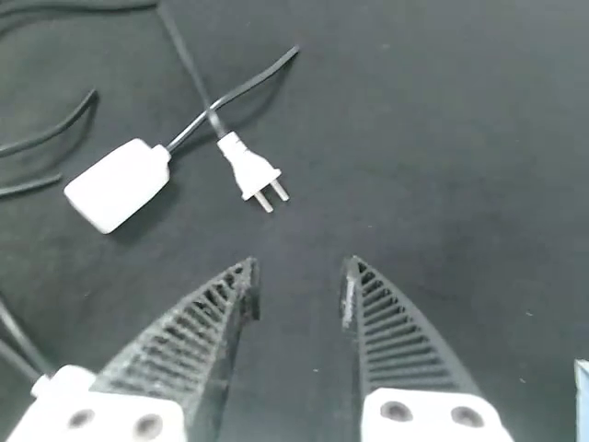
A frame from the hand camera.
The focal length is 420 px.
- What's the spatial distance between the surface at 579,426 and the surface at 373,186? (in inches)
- Just about 7 inches.
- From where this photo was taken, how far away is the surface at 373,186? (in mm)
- The camera is 264 millimetres from the surface at 373,186.
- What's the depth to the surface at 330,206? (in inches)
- I'd estimate 10 inches.
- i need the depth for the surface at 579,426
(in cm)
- Approximately 22 centimetres.
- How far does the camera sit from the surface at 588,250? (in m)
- Roughly 0.26 metres from the viewpoint.
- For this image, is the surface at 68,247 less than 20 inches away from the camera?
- Yes
